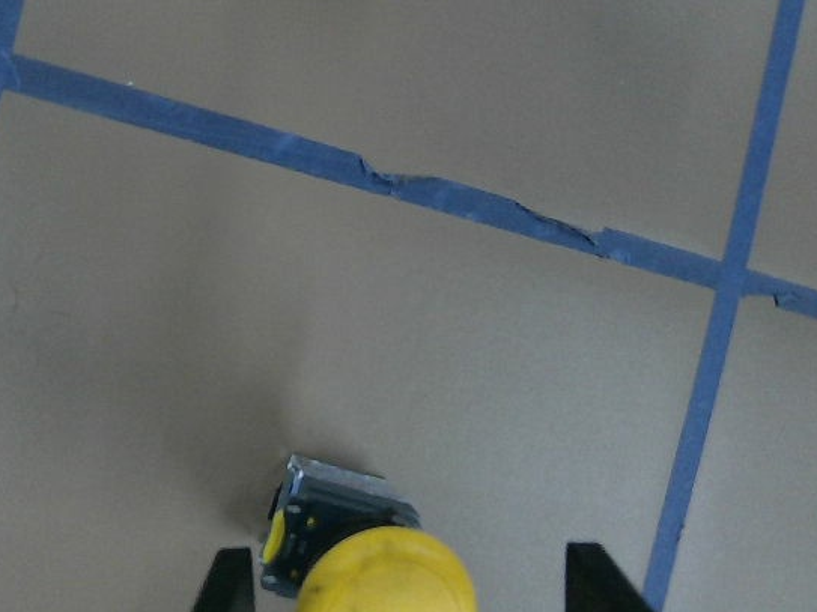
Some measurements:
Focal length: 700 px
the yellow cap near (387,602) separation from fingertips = 1 inch.
